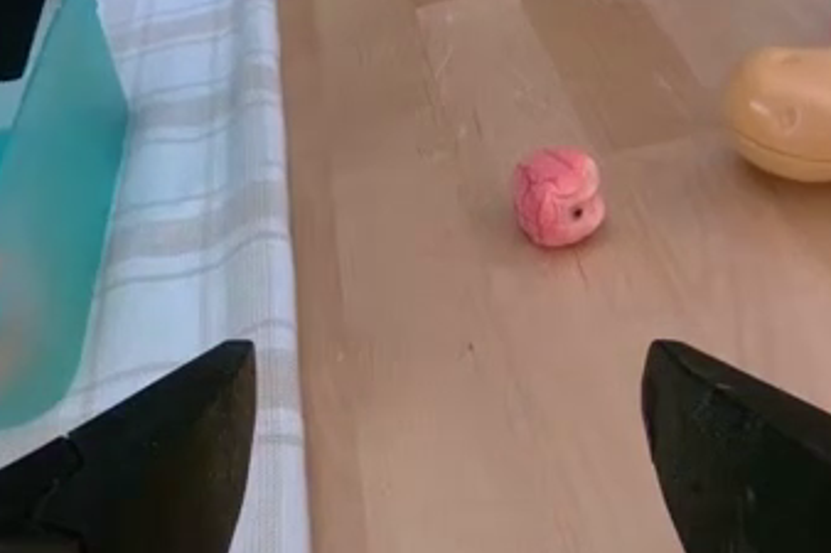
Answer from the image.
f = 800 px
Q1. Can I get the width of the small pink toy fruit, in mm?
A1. 26 mm

